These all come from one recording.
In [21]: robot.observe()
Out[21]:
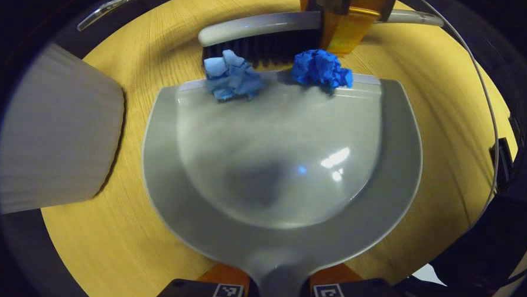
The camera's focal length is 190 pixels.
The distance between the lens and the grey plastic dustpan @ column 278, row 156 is 14.2 cm.
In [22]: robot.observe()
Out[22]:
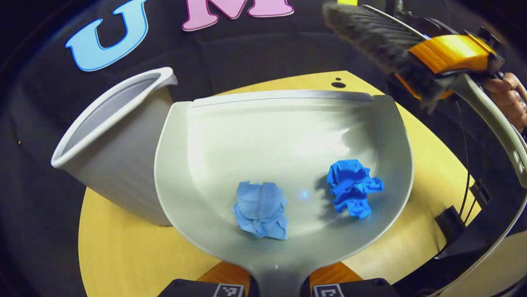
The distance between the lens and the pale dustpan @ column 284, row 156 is 14.9 cm.
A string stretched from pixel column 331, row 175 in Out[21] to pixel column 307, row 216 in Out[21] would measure 4.0 cm.
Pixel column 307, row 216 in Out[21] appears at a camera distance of 12.8 cm.
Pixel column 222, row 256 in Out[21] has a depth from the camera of 9.8 cm.
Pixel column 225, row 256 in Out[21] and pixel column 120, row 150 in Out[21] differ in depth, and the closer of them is pixel column 225, row 256 in Out[21].
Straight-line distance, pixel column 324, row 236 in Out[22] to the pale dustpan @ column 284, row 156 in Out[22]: 7.6 cm.
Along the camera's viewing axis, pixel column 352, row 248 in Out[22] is 8.9 cm out.
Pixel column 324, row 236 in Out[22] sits 11.2 cm from the camera.
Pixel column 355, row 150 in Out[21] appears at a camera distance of 13.7 cm.
